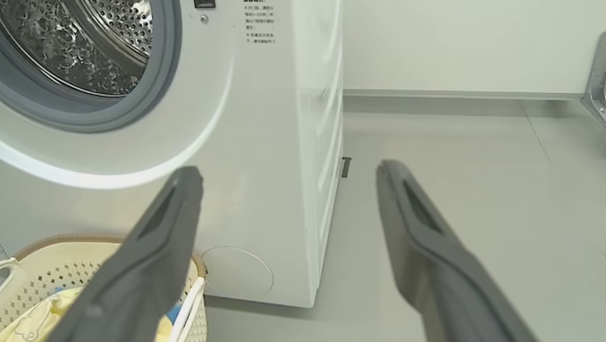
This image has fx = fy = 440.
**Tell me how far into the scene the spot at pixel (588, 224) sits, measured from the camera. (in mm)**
787 mm

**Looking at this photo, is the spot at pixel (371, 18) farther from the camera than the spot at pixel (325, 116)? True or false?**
true

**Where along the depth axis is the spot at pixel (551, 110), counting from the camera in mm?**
1119 mm

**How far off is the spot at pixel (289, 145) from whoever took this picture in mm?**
485 mm

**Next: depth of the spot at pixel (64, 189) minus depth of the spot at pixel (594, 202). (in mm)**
-239 mm

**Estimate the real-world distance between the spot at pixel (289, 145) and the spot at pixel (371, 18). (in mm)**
619 mm

